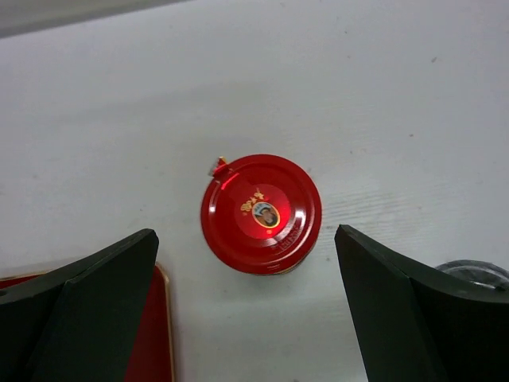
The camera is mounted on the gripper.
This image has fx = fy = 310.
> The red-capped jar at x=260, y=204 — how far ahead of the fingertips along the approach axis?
Around 22mm.
